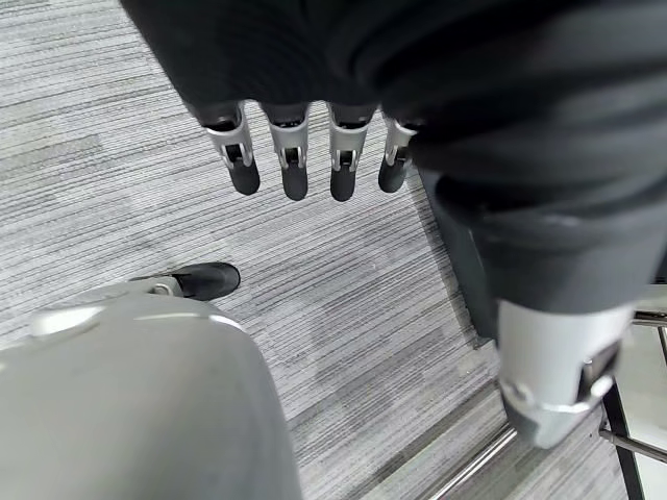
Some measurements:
Which has the lower depth value, the spot at (136, 65) or the spot at (214, 445)?
=> the spot at (214, 445)
Can you tell how far the spot at (265, 355) is from the camera? Measure in centimeters.
=> approximately 64.4 cm
Which sits in front relative to the camera, the spot at (81, 191) or the spot at (336, 357)?
=> the spot at (81, 191)
Depth estimate for the spot at (338, 376), please. Measure in centimeters.
=> approximately 70.2 cm
